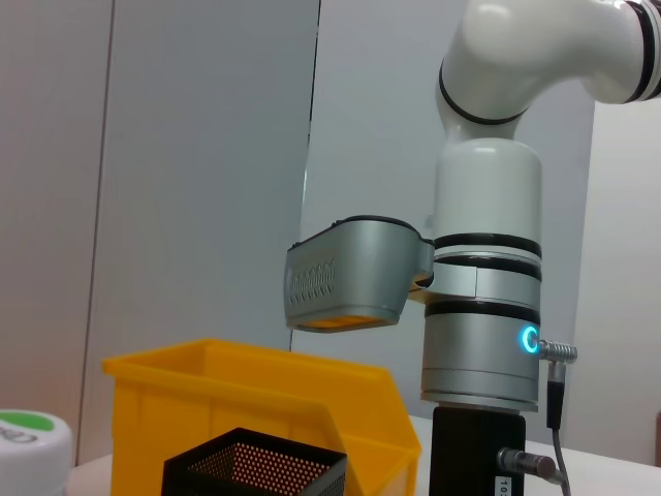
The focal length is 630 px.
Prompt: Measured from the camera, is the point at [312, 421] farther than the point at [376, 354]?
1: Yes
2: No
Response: 2

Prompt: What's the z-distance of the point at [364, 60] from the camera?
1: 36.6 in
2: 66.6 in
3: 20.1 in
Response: 1

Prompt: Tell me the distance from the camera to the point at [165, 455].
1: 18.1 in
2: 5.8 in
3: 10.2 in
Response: 1

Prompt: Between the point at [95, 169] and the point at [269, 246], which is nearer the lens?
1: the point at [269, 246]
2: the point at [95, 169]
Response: 2

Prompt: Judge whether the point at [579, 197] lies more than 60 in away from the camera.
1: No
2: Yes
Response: 1

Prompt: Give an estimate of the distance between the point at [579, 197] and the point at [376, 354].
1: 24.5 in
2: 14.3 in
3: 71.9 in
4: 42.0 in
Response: 2

